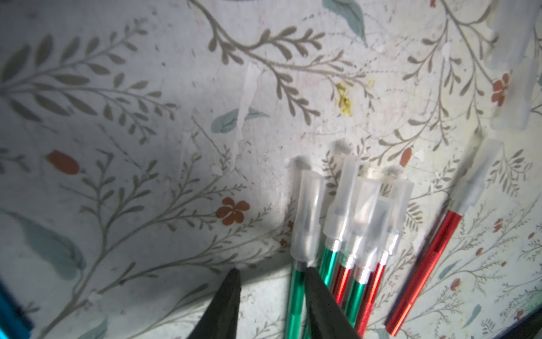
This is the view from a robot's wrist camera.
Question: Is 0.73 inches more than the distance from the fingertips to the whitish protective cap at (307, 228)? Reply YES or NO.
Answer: NO

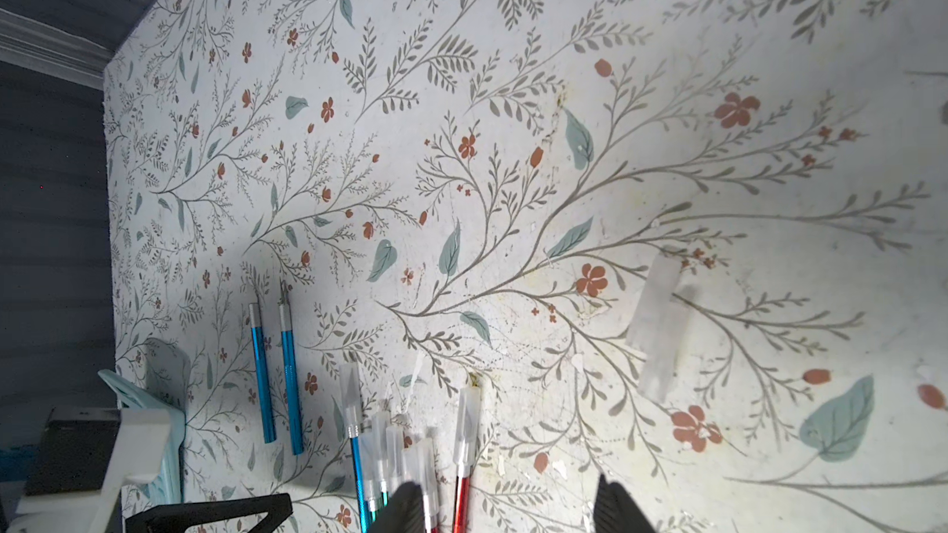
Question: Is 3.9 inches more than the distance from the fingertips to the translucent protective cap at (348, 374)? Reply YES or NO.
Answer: NO

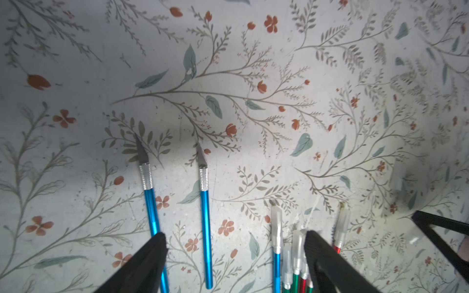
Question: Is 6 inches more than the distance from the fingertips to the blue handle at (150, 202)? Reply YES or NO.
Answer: YES

